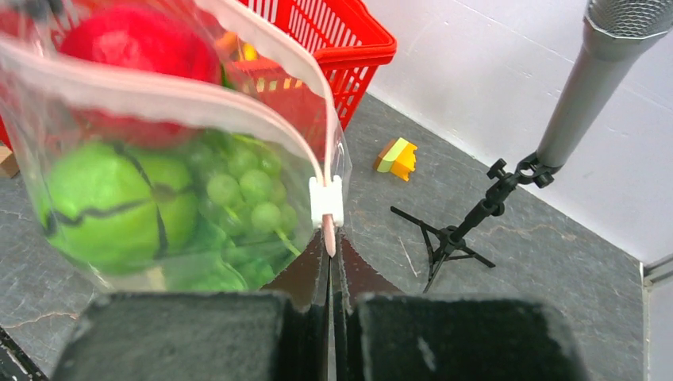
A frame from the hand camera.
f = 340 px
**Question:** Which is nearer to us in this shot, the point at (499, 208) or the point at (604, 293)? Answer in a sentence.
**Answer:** Measured from the camera, the closer of the point at (499, 208) and the point at (604, 293) is the point at (499, 208).

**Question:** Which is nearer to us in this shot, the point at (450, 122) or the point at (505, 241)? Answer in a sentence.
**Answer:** Measured from the camera, the closer of the point at (450, 122) and the point at (505, 241) is the point at (505, 241).

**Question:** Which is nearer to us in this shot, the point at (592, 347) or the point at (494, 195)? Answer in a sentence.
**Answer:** Measured from the camera, the closer of the point at (592, 347) and the point at (494, 195) is the point at (494, 195).

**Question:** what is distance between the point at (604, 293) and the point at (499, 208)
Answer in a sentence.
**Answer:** As the crow flies, the point at (604, 293) to the point at (499, 208) is 13.2 in.

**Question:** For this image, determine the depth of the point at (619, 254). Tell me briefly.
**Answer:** The point at (619, 254) sits 25.2 in from the camera.

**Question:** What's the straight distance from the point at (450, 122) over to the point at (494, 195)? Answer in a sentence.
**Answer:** The vector from the point at (450, 122) to the point at (494, 195) has a length of 14.9 in.

